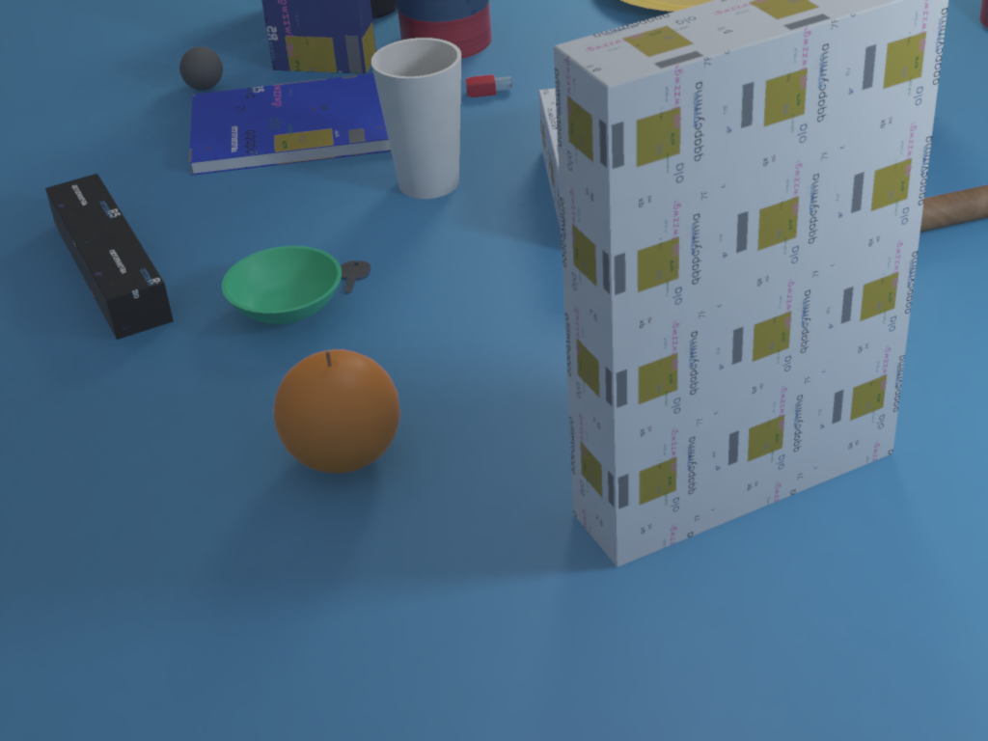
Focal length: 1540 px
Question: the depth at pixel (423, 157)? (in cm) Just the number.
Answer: 122.7

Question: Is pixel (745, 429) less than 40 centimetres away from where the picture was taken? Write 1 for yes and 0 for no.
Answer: 0

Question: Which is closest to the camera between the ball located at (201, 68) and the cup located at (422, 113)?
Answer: cup

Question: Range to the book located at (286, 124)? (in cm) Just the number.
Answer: 134.5

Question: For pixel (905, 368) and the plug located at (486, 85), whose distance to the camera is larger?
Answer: plug located at (486, 85)

